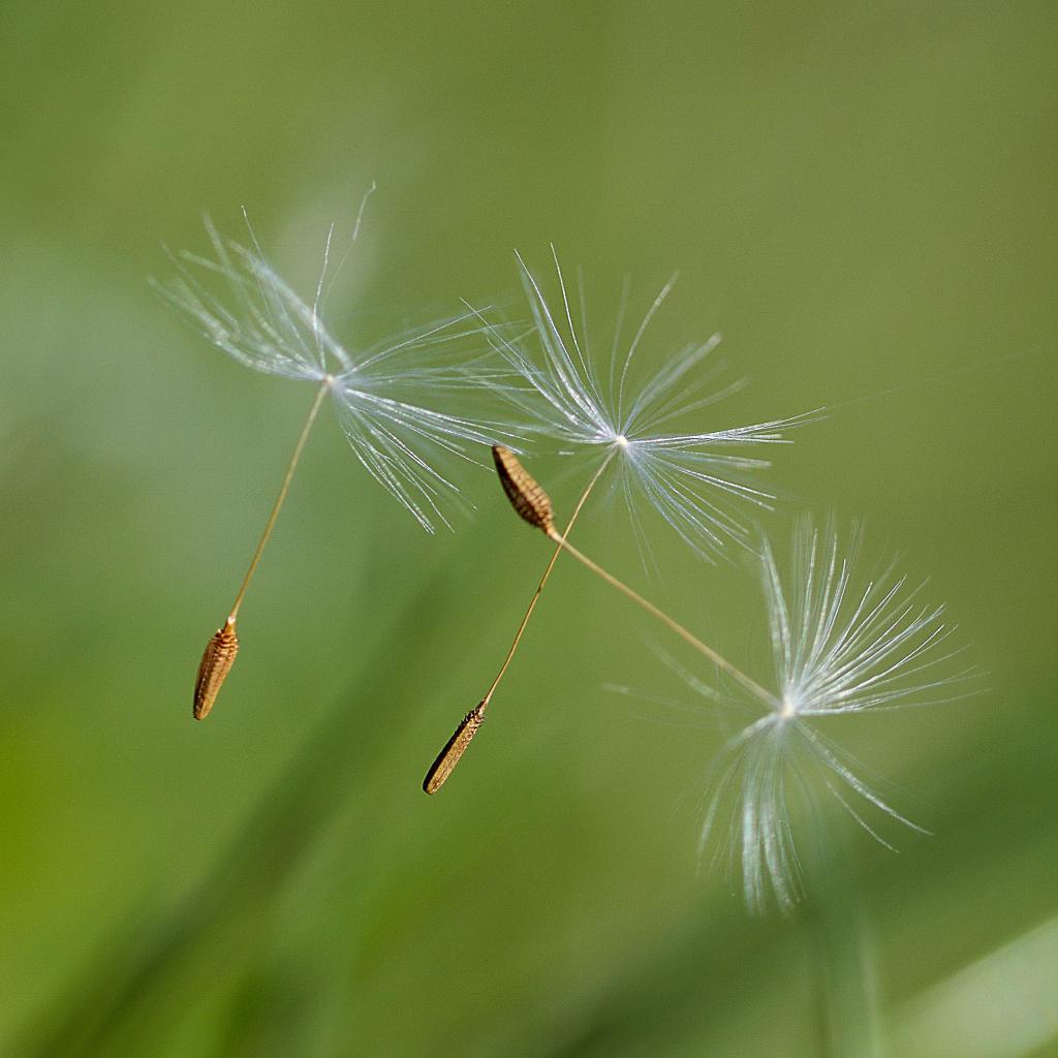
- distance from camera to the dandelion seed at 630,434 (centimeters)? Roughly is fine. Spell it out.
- six centimetres
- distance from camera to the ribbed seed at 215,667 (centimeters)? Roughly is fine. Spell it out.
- five centimetres
